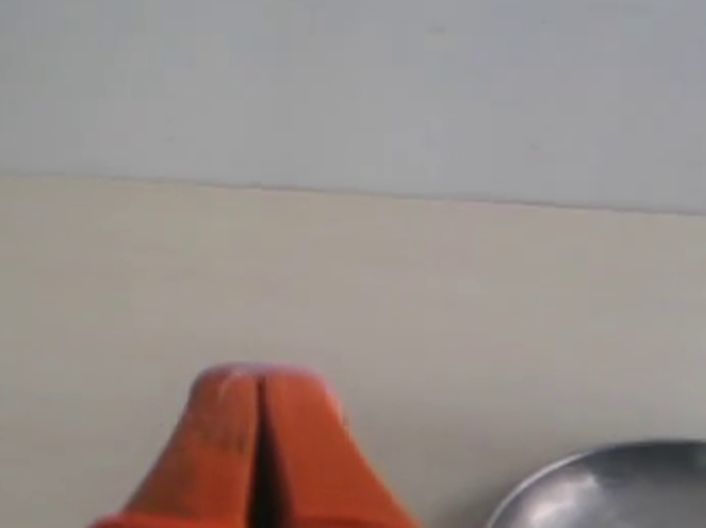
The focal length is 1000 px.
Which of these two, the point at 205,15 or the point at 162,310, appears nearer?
the point at 162,310

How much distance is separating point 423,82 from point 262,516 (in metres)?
0.585

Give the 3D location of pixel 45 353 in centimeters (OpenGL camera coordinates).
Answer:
(-15.2, -4.5, -49.0)

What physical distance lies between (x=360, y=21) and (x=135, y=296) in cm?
23.4

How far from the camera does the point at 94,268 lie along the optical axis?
0.568m

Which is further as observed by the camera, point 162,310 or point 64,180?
point 64,180

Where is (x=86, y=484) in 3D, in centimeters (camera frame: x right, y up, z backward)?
(-11.0, -9.1, -41.6)

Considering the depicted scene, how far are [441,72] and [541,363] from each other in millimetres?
220

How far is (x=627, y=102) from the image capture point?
0.689 metres

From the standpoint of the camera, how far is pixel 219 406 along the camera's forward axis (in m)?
0.107

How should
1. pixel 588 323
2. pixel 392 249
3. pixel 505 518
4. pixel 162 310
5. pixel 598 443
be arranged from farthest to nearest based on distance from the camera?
pixel 392 249 → pixel 588 323 → pixel 162 310 → pixel 598 443 → pixel 505 518

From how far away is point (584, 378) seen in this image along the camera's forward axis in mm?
533

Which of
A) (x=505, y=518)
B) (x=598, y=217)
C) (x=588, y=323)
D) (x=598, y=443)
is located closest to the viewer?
(x=505, y=518)

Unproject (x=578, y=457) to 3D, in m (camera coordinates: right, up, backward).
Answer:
(0.095, -0.082, -0.449)

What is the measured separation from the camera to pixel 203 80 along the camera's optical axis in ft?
2.131

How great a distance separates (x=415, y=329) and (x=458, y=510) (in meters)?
0.138

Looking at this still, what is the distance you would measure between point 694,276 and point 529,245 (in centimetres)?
9.9

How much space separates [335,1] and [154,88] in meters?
0.133

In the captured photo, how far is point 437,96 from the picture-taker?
67.2 centimetres

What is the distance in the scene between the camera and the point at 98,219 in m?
0.621

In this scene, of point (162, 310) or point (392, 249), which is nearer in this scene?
point (162, 310)

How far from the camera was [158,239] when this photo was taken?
0.606 meters

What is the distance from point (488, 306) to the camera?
0.585 m
